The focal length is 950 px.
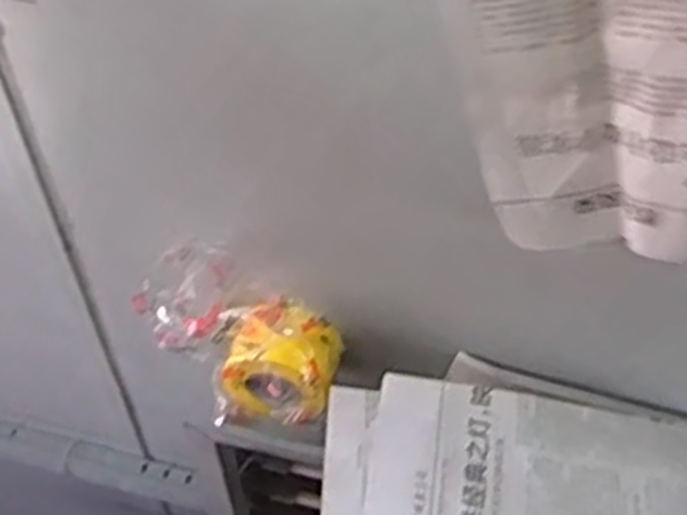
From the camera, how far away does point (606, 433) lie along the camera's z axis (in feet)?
2.103

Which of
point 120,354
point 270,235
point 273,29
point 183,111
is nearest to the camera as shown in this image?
point 273,29

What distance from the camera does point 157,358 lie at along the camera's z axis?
2.759 ft

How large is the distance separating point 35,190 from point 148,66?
0.545 ft

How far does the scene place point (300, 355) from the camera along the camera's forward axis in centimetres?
65.7

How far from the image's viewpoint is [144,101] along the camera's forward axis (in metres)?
0.544

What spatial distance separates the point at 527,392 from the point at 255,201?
0.756 feet

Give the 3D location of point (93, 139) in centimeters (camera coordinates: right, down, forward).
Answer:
(-15.2, -7.1, 58.1)

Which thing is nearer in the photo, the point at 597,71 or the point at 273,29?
the point at 597,71

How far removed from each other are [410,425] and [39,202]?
0.293 metres

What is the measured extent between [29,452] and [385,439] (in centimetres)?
55.5

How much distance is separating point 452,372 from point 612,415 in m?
0.116

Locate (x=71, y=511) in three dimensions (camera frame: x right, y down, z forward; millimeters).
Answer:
(-426, 397, 1494)

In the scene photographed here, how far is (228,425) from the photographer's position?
684 mm

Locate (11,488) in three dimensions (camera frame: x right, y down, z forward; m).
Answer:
(-0.521, 0.363, 1.500)

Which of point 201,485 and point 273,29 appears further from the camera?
point 201,485

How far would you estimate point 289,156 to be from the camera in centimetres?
55.9

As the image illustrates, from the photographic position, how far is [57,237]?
2.224ft

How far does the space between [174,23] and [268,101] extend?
6.8 centimetres

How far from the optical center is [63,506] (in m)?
1.494

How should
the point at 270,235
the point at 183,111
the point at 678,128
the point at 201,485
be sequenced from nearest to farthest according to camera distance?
the point at 678,128 → the point at 183,111 → the point at 270,235 → the point at 201,485

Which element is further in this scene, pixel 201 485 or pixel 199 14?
pixel 201 485

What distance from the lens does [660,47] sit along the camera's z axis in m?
0.379
